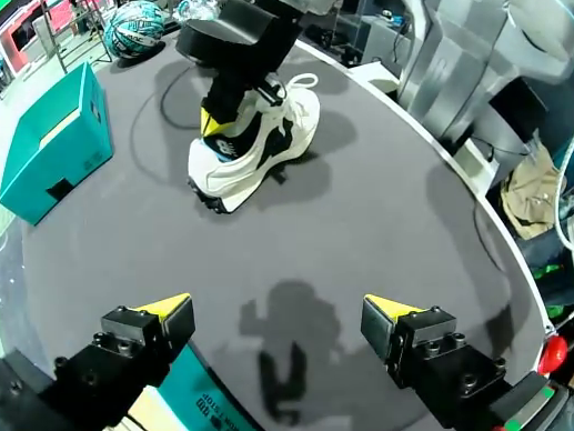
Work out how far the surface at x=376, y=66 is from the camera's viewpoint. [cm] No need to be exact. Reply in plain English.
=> Relative to the camera, the surface at x=376, y=66 sits at a depth of 97 cm.
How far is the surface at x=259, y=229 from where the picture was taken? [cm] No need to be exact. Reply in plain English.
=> From where the picture was taken, the surface at x=259, y=229 is about 35 cm away.
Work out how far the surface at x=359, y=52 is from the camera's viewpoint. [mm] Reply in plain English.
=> The estimated depth of the surface at x=359, y=52 from the camera is 1784 mm.
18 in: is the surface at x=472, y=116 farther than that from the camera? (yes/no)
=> yes
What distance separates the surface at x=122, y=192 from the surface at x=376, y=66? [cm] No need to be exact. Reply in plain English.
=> The surface at x=122, y=192 and the surface at x=376, y=66 sit about 123 cm from each other.
